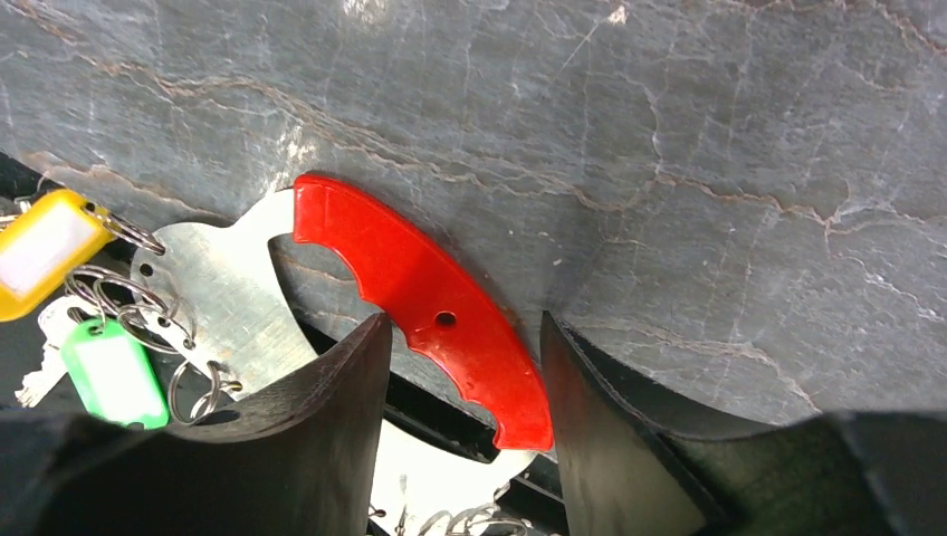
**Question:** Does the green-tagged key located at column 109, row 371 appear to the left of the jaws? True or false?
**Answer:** True

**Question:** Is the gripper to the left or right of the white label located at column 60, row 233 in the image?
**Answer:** right

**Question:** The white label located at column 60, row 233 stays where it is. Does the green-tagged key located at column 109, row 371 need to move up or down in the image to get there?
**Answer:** up

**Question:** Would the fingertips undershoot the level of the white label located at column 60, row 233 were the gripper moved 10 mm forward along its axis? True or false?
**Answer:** True

